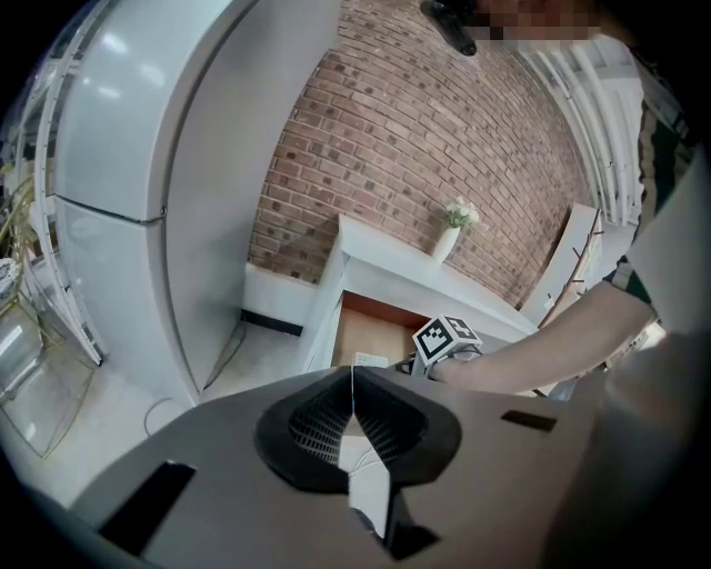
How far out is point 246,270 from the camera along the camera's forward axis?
76.8 cm

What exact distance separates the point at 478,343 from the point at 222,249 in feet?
2.294

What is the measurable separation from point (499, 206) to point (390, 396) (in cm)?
127.4

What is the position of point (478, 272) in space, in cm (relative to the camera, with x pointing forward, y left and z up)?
(100.7, -87.1, 8.9)

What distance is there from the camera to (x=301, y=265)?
2.788ft

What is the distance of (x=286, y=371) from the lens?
0.792 m

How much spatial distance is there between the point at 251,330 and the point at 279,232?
1.904ft

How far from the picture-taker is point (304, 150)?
595mm

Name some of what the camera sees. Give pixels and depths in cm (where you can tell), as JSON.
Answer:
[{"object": "vase", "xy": [449, 239], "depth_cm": 77.0}, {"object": "grey fridge", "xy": [133, 168]}]

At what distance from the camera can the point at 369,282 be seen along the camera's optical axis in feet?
0.994

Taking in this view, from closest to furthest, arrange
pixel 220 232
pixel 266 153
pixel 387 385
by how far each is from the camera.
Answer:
1. pixel 387 385
2. pixel 220 232
3. pixel 266 153

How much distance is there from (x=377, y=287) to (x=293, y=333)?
85.3cm

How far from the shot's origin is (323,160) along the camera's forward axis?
62.7 cm

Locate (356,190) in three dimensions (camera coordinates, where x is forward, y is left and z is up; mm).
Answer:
(706, -15, 434)

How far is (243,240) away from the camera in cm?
61.7

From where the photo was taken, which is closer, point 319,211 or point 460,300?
point 460,300

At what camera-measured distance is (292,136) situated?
0.557 metres

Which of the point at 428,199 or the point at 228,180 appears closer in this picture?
the point at 228,180
